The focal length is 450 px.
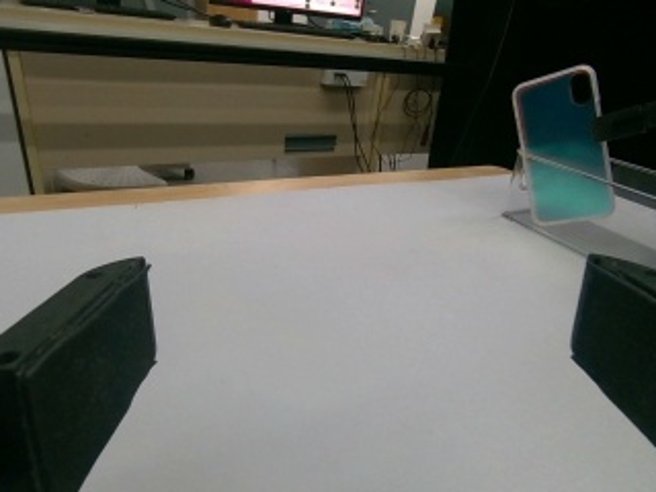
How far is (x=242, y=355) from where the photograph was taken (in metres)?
0.24

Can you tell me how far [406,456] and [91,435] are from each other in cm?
16.2

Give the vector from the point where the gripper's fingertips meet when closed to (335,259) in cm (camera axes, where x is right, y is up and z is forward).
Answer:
(-0.1, -0.3, 24.5)

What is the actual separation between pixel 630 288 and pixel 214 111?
1473 mm

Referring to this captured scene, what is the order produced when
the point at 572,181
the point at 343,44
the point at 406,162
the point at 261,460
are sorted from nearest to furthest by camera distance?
the point at 261,460 < the point at 572,181 < the point at 343,44 < the point at 406,162

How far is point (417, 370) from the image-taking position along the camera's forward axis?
0.25 m

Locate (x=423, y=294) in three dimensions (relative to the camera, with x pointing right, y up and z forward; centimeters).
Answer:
(6.9, -3.5, 32.6)

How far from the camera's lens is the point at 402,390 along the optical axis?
23.6 centimetres

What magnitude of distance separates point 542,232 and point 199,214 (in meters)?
0.34

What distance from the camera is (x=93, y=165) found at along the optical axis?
1.33 meters

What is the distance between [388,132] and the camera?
5.785 ft

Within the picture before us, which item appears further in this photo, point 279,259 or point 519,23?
point 519,23

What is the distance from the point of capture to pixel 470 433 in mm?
215

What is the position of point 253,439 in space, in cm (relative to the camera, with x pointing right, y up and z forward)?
(-3.4, -8.6, 19.7)

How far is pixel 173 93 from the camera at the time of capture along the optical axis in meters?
1.33

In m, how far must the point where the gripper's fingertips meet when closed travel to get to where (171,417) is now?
0.14

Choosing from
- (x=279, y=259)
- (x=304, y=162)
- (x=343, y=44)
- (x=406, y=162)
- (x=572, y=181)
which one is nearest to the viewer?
(x=279, y=259)

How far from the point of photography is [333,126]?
1648 millimetres

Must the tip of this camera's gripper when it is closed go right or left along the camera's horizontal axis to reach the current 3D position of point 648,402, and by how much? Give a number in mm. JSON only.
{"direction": "right", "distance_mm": 50}

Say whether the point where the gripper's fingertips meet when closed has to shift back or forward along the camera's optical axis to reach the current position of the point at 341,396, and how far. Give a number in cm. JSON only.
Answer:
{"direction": "forward", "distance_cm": 11.3}

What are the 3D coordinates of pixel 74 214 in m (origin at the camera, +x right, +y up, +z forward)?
(-0.218, 0.027, 0.375)

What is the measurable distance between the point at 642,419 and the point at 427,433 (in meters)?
0.14

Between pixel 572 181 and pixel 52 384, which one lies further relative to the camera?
pixel 572 181

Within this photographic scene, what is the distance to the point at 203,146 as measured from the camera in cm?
146.6

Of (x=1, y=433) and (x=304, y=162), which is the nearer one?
(x=1, y=433)

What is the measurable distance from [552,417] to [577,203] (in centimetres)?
26.7

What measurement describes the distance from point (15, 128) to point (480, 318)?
1319 millimetres
